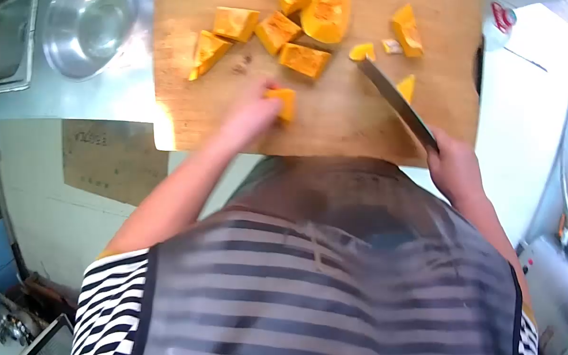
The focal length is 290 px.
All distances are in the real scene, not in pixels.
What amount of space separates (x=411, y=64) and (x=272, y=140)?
27.4 cm

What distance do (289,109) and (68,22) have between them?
496 millimetres

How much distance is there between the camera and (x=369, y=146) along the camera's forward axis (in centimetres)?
48.4

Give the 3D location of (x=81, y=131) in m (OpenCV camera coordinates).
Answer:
(-1.098, -0.272, 1.315)

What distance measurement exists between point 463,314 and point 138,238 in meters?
0.31

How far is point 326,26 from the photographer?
0.39 metres

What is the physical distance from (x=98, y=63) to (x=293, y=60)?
40.0 cm

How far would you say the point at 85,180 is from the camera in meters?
1.45

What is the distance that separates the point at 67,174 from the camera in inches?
56.71

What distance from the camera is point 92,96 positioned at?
0.50 m

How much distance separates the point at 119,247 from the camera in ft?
0.93

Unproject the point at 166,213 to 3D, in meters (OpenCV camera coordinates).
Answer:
(-0.127, 0.039, 0.297)

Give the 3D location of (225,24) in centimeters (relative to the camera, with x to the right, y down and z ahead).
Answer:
(-8.5, -24.3, 41.2)

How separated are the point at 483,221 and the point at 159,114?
546mm

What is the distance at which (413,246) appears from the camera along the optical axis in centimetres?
20.8

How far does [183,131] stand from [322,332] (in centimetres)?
44.5

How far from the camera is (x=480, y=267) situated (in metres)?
0.19

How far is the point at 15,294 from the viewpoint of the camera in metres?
1.39
